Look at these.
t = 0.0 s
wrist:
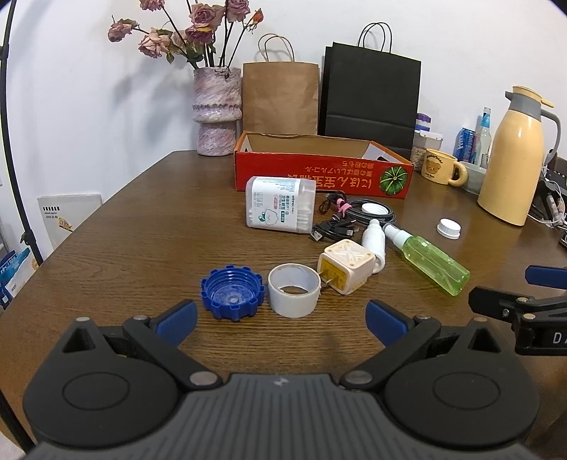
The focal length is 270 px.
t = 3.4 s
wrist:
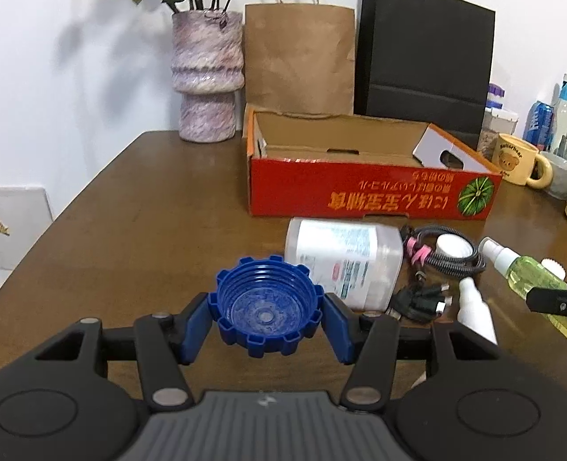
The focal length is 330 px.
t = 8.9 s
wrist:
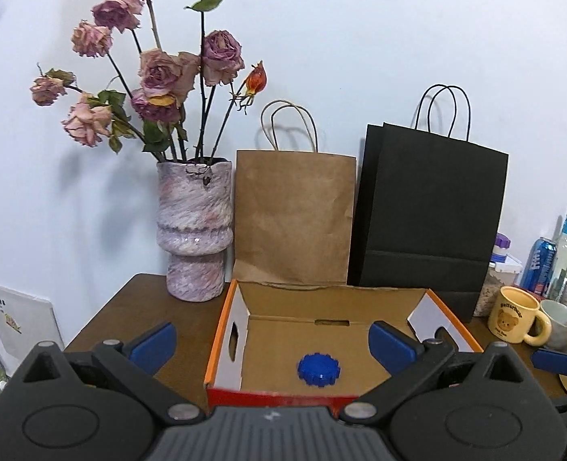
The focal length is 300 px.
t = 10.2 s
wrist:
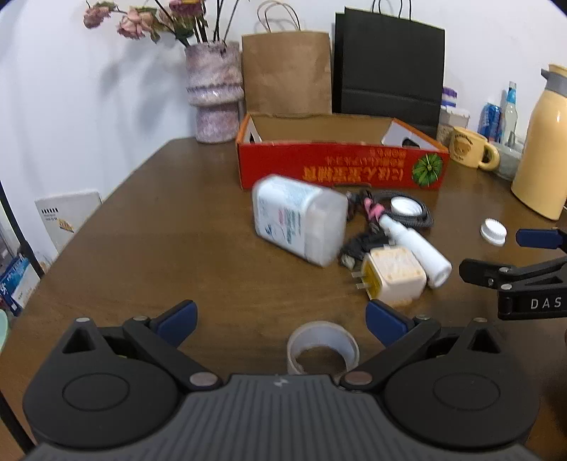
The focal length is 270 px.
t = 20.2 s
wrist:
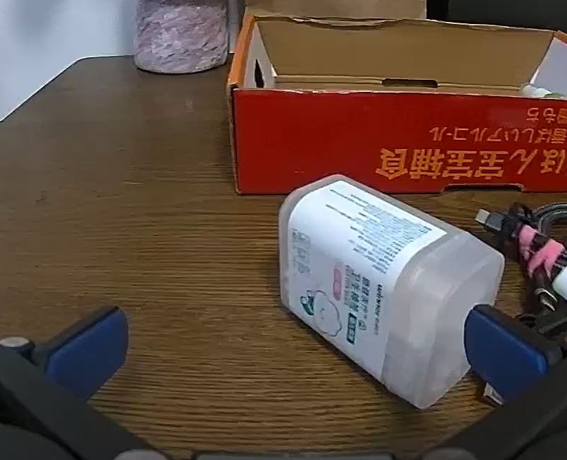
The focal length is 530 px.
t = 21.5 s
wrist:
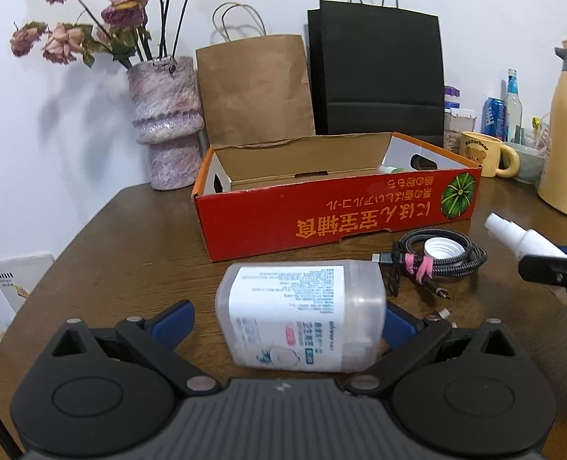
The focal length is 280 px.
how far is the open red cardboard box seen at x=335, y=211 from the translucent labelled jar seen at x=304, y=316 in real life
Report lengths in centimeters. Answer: 16.0 centimeters
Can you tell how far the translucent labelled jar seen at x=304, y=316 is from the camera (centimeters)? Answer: 11.9 centimeters
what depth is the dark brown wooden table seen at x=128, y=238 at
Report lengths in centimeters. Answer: 33.1 centimeters
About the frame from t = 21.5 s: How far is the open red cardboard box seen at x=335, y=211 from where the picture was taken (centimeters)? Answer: 26.3 centimeters
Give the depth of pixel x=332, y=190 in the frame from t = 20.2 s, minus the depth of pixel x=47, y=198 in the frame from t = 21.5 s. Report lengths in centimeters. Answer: -34.3 centimeters
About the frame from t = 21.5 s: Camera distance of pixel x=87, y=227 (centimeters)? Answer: 37.9 centimeters
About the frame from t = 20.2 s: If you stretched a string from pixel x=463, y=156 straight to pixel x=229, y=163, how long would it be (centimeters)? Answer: 16.1 centimeters
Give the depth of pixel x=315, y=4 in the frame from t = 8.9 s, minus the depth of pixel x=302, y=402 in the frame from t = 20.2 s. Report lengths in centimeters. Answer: 25.5 centimeters
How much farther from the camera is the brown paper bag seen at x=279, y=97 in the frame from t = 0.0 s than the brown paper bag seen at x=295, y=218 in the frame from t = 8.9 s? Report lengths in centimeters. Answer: 12.8 centimeters
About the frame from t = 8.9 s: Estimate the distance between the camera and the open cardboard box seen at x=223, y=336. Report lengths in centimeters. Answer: 32.4 centimeters
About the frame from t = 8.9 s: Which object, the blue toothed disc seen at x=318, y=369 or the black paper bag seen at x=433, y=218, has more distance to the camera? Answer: the black paper bag
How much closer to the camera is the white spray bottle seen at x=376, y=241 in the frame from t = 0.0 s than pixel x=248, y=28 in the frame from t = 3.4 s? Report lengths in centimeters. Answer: 25.1 centimeters
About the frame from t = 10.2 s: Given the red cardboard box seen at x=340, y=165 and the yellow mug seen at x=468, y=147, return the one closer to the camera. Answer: the red cardboard box
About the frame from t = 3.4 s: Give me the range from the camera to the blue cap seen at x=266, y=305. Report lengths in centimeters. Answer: 15.1 centimeters
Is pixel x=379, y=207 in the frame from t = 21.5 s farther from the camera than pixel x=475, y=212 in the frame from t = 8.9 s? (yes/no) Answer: no
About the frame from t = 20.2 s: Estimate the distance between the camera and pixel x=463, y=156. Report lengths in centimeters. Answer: 31.6 centimeters
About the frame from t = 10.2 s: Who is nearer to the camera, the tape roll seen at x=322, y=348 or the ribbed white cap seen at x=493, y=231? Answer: the tape roll
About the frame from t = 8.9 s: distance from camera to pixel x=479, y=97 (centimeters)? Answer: 49.0 centimeters
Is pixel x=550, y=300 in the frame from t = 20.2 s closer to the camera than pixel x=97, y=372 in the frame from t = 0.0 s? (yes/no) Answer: no
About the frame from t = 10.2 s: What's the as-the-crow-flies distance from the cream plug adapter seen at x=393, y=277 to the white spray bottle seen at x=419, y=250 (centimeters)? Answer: 5.9 centimeters
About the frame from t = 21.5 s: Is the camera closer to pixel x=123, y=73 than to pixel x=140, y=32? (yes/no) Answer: no
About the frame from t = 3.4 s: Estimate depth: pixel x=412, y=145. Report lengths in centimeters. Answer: 57.1 centimeters
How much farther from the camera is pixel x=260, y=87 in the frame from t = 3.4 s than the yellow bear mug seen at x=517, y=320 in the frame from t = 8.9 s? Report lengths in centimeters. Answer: 17.0 centimeters
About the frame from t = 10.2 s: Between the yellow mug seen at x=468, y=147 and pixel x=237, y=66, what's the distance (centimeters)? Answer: 56.6 centimeters
